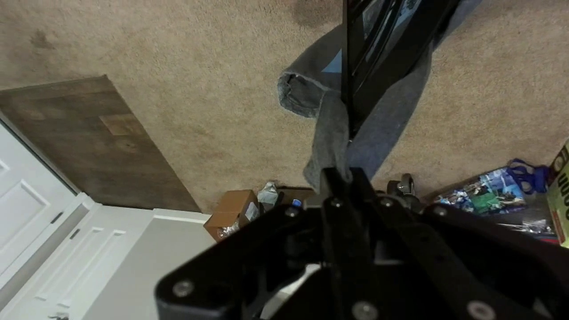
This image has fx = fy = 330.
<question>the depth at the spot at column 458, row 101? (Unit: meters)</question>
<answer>1.187 m from the camera.</answer>
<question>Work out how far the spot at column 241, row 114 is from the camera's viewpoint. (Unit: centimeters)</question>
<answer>About 157.3 cm.</answer>
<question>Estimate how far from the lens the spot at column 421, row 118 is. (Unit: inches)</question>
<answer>Maybe 50.5 in.</answer>
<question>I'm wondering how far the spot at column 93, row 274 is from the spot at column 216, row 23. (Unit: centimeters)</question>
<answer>It comes to 197.2 cm.</answer>
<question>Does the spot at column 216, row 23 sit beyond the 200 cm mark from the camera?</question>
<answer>no</answer>
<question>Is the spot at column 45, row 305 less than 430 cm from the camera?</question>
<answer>yes</answer>
